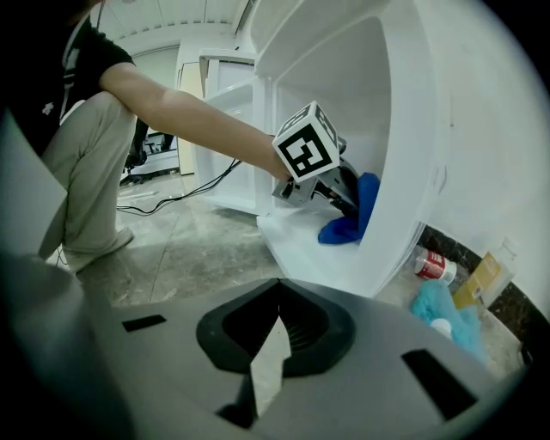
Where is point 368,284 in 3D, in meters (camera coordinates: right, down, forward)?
(0.102, 0.075, 0.116)

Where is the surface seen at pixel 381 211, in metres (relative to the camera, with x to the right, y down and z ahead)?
(0.092, -0.005, 0.096)

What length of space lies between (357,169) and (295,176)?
19.1cm

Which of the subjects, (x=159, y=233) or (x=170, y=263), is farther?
(x=159, y=233)

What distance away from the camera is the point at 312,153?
0.14 meters

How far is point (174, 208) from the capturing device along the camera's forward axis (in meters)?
0.52

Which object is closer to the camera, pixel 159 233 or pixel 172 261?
pixel 172 261

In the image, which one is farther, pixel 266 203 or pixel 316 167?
pixel 266 203

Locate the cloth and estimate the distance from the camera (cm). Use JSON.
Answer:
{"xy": [368, 196], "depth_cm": 17.3}

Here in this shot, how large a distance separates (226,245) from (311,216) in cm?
22.2

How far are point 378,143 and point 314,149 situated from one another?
0.617 feet

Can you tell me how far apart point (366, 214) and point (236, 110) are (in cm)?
39.5

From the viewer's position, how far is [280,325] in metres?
0.16

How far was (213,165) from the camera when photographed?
41.5 centimetres

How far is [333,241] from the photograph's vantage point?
211mm

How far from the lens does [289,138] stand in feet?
0.47

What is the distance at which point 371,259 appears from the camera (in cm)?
11.1

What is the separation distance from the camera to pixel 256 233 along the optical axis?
1.198 ft
